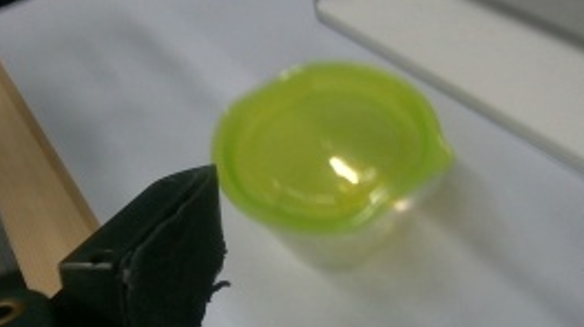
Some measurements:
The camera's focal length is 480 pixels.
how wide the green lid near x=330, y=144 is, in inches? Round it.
Around 4 in, I'd say.
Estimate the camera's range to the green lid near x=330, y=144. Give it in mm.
Roughly 235 mm from the viewpoint.
